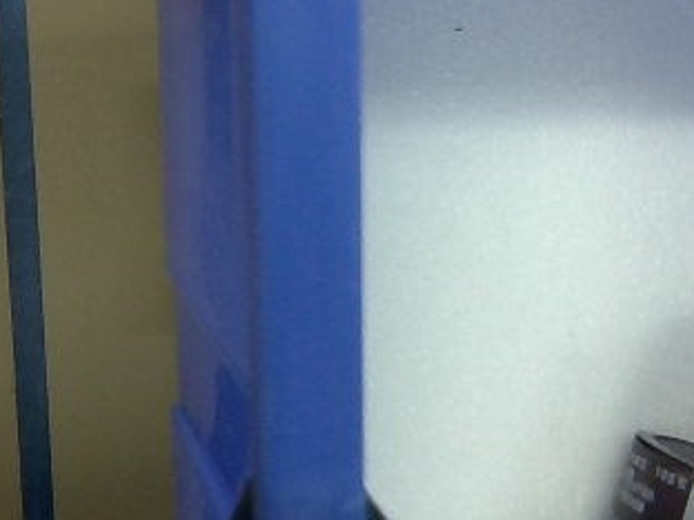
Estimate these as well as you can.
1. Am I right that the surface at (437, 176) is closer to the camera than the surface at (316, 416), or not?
No.
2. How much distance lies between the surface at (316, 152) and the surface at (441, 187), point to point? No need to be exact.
approx 6 inches
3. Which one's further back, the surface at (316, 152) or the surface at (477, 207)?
Looks like the surface at (477, 207).
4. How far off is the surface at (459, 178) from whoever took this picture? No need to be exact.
The surface at (459, 178) sits about 10 inches away.
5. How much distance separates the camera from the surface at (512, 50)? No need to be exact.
Depth: 9 inches.
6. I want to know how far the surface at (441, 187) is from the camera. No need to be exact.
The depth is 10 inches.
